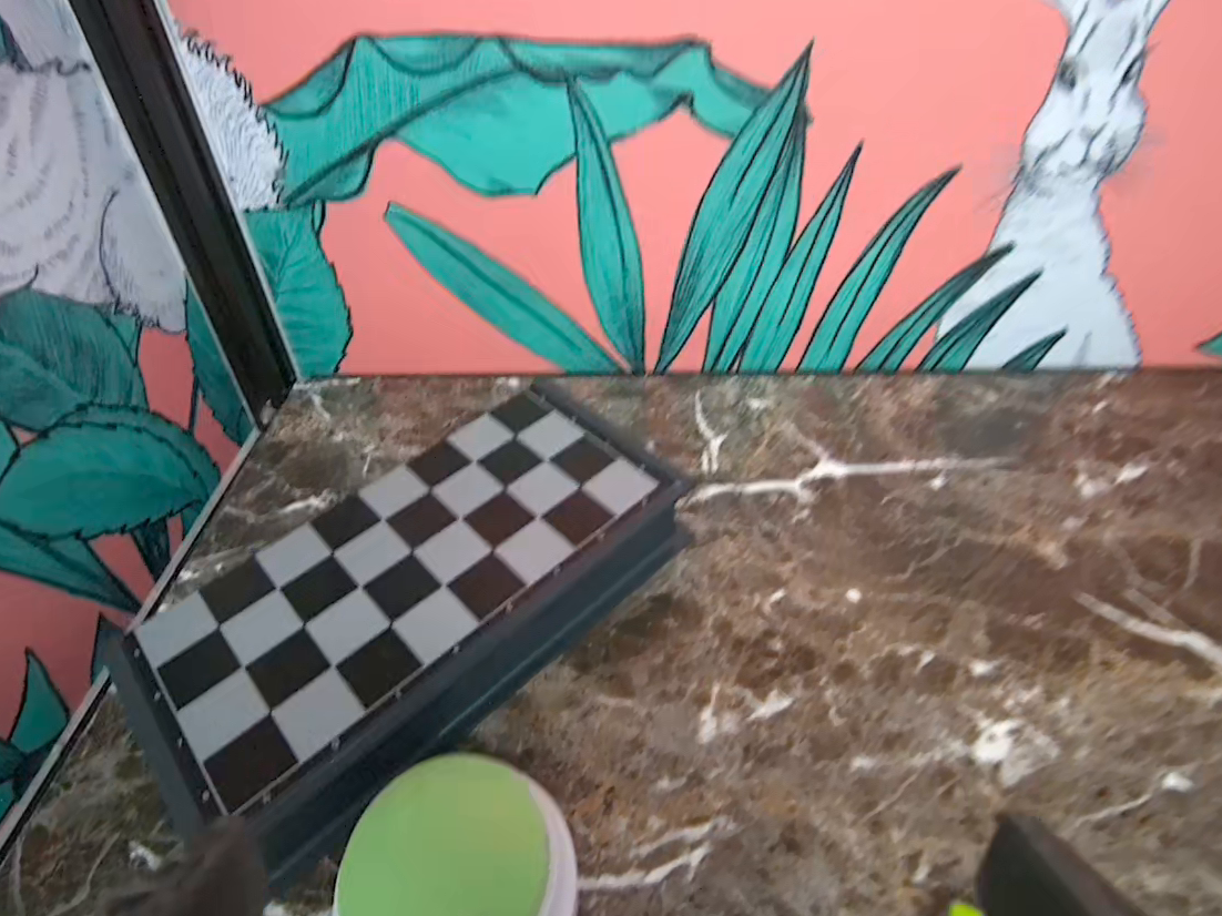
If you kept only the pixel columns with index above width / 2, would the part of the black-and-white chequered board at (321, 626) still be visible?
No.
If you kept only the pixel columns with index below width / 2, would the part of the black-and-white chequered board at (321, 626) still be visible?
Yes.
